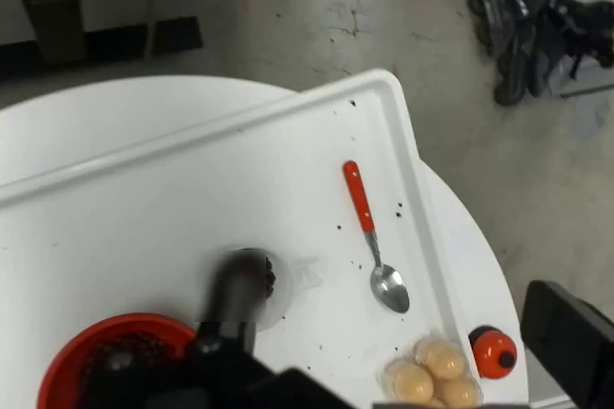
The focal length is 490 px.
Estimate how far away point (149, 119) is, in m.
0.497
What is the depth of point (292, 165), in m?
0.547
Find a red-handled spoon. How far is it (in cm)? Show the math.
Location: (388, 283)
Edges: (344, 177), (398, 312)
Size in pixels = √((398 − 344)² + (312 − 177)²) = 145 px
Real size ≈ 17.7 cm
Depth = focal length × real size / size in pixels = 490 × 17.7 / 145 = 59.8 cm
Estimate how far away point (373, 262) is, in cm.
59.3
